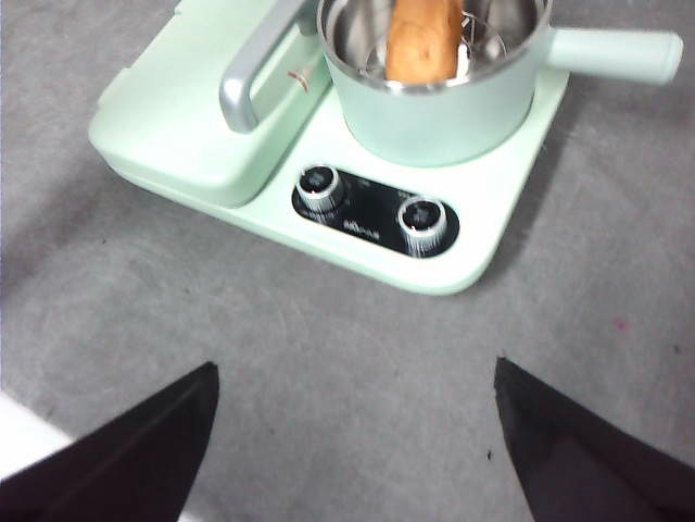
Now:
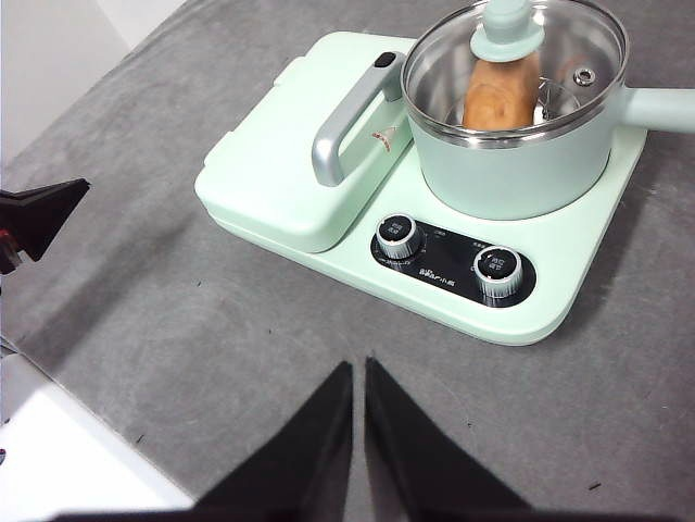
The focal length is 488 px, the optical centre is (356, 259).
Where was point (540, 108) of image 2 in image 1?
[464, 47]
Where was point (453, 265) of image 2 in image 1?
[377, 216]
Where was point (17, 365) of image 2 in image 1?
out of view
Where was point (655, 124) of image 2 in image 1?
[578, 67]
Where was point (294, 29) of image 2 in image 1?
out of view
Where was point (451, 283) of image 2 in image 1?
[375, 235]
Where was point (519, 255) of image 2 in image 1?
[443, 205]
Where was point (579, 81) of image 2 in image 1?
[503, 18]
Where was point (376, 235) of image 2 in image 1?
[296, 187]
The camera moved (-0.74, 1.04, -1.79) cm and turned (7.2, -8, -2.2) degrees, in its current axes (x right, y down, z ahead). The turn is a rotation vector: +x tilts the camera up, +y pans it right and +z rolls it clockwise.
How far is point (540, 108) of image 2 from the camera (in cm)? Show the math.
Match in image 1: (464, 47)
Lens distortion: small
With the camera's turn undone = (464, 47) rotated by (-7.2, 8, 2.2) degrees = (539, 115)
Shift in y = 115 − 108 = 7 px, too small to triangulate
Depth ≈ 37.6 cm
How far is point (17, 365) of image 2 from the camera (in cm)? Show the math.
Match in image 1: out of view, so can't triangulate
Depth ≈ 52.5 cm
